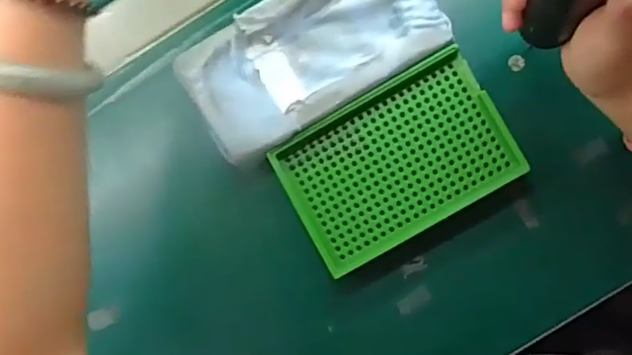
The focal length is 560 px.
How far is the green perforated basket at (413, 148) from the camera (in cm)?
35.6
